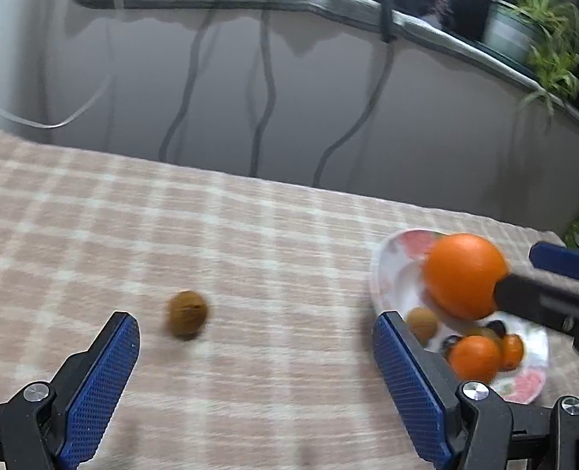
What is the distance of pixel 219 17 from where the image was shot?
40.4cm

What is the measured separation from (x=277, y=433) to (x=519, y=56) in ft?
2.27

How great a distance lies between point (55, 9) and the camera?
1.130 ft

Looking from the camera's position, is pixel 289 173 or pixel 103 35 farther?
pixel 289 173

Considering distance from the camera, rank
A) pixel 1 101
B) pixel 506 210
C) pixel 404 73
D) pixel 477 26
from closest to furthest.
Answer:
pixel 1 101 < pixel 404 73 < pixel 506 210 < pixel 477 26

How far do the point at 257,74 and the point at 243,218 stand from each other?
0.840 feet

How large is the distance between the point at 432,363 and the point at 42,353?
194mm

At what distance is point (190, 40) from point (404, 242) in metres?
0.36

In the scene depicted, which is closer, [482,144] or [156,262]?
[156,262]

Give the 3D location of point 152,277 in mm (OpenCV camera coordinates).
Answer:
(-92, 29, 236)

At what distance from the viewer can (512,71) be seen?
49.0 centimetres

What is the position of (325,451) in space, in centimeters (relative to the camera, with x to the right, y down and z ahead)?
(2.3, 12.0, 18.0)

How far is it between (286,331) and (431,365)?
6.18 inches

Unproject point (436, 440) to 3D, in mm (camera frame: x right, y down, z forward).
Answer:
(34, 46, 69)

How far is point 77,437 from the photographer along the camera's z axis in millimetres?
62

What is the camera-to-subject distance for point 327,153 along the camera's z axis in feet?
1.85

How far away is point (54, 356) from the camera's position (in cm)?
16.8

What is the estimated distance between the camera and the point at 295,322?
0.807ft

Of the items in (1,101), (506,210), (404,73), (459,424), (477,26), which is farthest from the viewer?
(477,26)

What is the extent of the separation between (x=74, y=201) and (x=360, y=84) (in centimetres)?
40.9

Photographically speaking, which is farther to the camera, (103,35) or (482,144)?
(482,144)

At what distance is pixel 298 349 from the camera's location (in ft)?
0.76

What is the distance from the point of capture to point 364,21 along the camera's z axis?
1.393 ft
